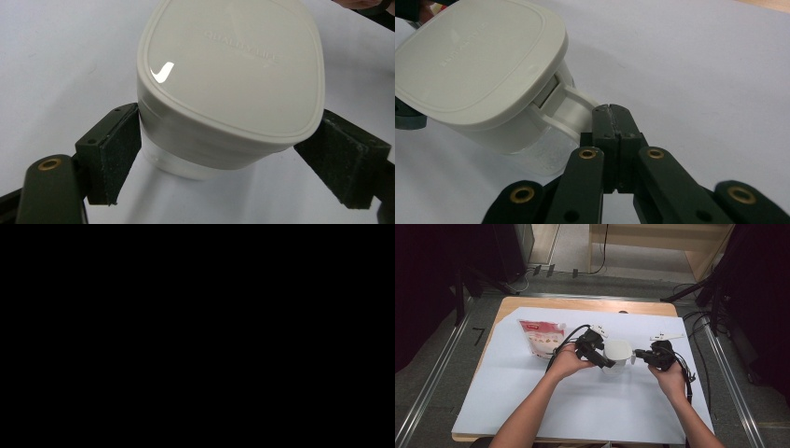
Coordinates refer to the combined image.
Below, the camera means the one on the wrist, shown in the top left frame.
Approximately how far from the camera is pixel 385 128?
0.787 feet

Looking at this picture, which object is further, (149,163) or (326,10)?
(326,10)

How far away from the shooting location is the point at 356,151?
0.069 metres

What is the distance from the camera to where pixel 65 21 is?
205mm

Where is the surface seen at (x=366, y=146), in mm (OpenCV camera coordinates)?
(56, 12, 67)

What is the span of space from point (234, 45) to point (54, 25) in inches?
8.29

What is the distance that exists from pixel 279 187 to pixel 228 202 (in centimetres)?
5.1

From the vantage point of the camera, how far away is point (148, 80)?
0.202 ft

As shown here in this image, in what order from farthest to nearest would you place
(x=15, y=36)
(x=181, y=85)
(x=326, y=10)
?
1. (x=326, y=10)
2. (x=15, y=36)
3. (x=181, y=85)

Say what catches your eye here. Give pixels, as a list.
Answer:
- container [233,70]

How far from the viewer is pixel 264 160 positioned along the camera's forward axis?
190 millimetres

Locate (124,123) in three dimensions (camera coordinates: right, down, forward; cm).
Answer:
(-2.9, 0.5, 8.0)

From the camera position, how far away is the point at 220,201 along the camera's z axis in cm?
16.7

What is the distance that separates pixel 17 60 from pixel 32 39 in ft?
0.083

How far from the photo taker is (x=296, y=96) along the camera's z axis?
8.3 centimetres

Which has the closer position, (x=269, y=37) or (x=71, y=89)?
(x=269, y=37)

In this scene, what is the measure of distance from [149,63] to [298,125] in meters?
0.062

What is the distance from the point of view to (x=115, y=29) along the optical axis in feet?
0.701
